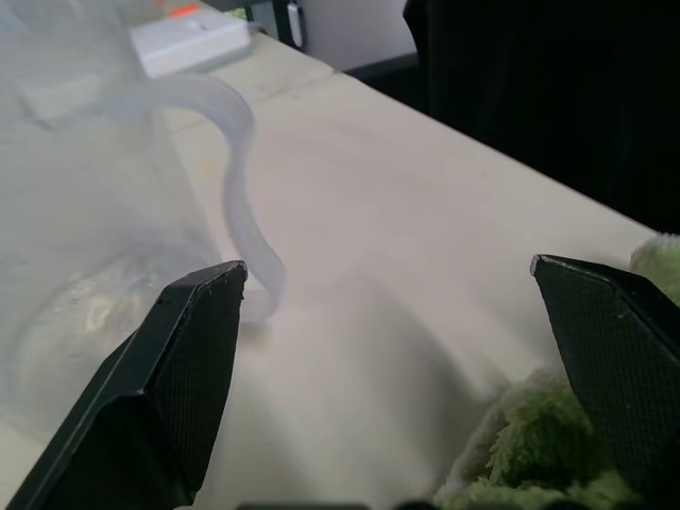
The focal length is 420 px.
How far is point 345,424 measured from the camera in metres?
0.123

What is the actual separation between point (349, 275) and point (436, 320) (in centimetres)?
3.7

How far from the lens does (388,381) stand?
0.131 metres

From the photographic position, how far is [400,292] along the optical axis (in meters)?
0.155

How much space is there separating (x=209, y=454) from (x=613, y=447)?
6.9 cm

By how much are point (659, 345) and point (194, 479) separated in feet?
0.244

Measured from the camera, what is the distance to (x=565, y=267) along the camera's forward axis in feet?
0.288

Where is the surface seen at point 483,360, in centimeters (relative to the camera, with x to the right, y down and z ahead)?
(4.7, 3.3, 13.2)

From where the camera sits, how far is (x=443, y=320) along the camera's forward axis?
145mm

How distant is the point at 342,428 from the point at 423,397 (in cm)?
2.6

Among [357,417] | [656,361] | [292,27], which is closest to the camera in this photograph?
[656,361]

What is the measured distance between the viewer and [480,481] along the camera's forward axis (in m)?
0.084

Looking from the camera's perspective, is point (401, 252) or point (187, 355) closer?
point (187, 355)

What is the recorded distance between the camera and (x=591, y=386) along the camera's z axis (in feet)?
0.252

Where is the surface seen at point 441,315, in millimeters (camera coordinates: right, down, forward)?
(37, 21, 146)

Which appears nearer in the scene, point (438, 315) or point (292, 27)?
point (438, 315)

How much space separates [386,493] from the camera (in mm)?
108

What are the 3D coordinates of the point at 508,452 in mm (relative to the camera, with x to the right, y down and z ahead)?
(38, 43, 91)

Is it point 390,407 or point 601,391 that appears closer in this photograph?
point 601,391

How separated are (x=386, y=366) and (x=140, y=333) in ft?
0.285

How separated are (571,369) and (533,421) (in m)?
0.015

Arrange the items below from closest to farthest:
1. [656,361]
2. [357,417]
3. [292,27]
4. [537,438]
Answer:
[656,361], [537,438], [357,417], [292,27]

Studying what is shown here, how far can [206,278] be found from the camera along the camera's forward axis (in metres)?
0.082
